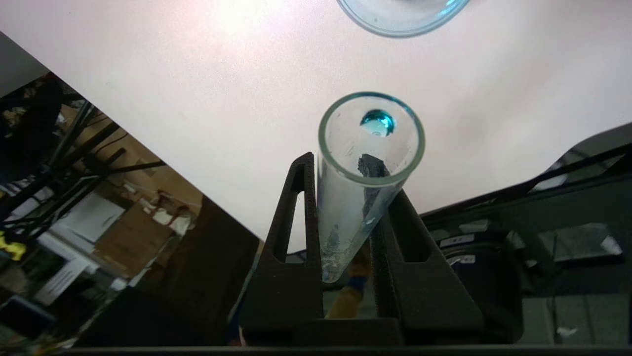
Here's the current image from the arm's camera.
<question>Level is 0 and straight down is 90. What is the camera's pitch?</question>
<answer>41 degrees</answer>
